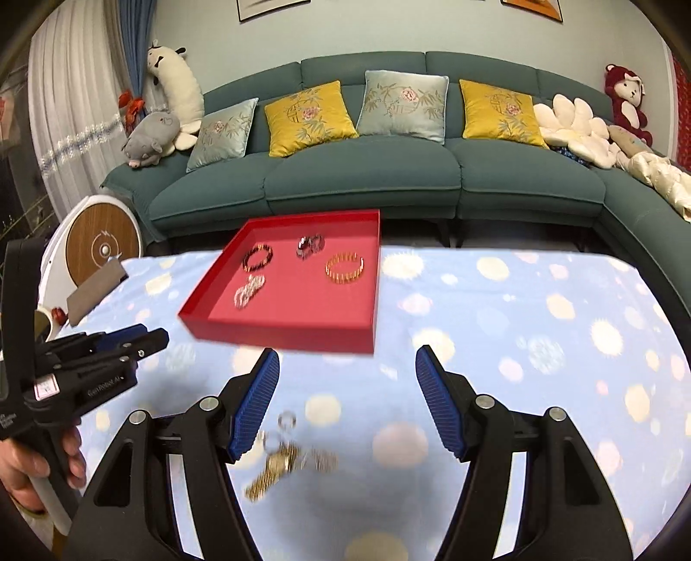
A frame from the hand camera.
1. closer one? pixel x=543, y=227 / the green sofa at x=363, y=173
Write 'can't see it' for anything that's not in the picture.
The green sofa at x=363, y=173
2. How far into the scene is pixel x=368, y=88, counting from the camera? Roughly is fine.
108 centimeters
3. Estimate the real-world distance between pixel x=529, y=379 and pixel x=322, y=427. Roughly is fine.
21 centimeters
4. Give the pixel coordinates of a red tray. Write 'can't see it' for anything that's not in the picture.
x=281, y=334
